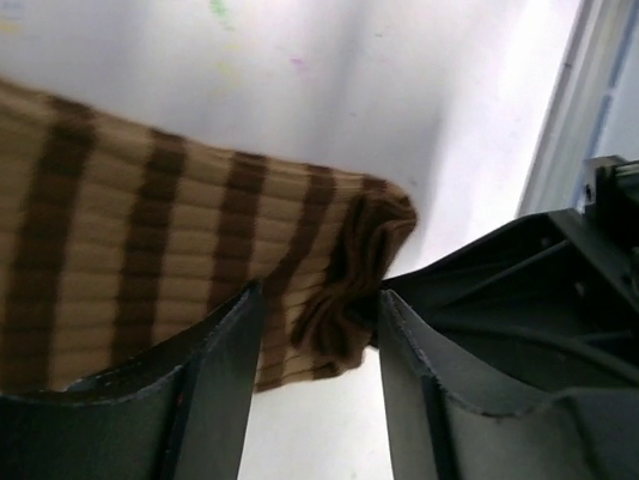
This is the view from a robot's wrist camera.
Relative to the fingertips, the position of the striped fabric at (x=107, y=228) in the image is higher.
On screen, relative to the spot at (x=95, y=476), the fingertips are higher.
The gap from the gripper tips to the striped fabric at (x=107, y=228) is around 0.07 meters.
